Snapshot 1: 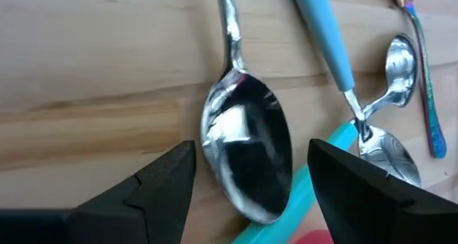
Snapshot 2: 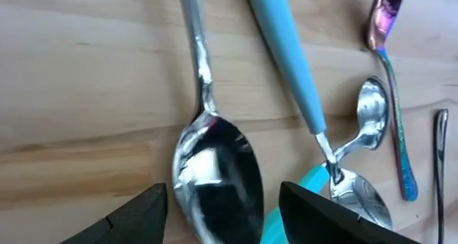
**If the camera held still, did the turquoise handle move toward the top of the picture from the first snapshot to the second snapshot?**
No

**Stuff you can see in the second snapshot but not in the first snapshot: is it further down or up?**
Up

